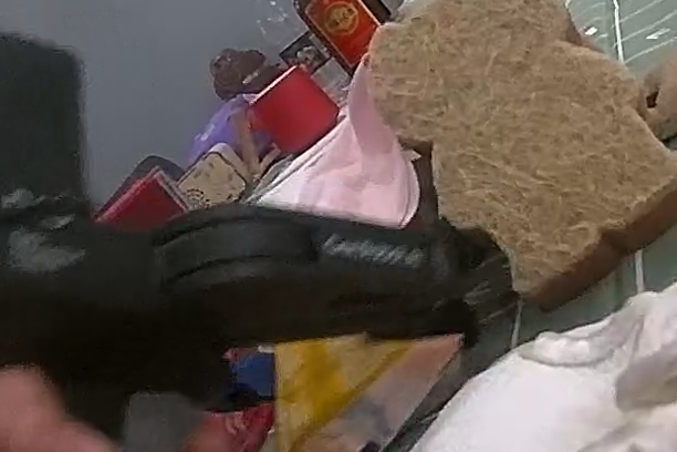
Find the distance between the red cup at pixel <290, 109> and the camera.
99.8 cm
Can I get the width of the brown plush toy at pixel <548, 154>?
7.3 cm
What is the direct line distance between the brown plush toy at pixel <548, 154> and the red cup at pixel <290, 109>?
78.8 cm
